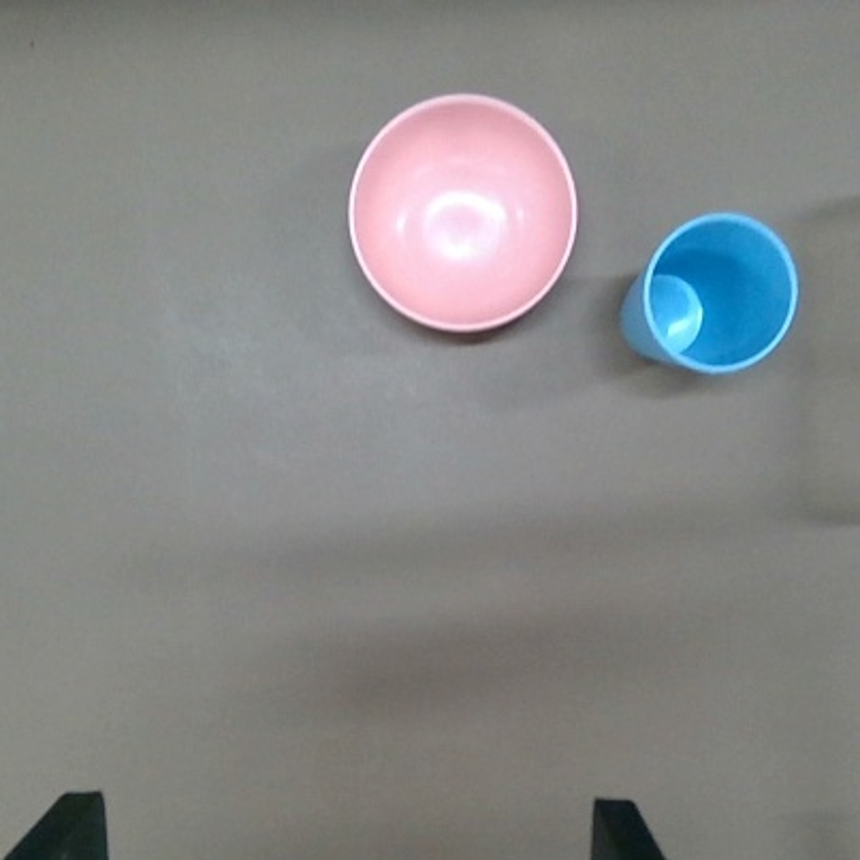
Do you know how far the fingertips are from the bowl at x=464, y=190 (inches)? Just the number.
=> 17.7
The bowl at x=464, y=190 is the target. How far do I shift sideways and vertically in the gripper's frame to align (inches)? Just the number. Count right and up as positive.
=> 1.9, 8.8
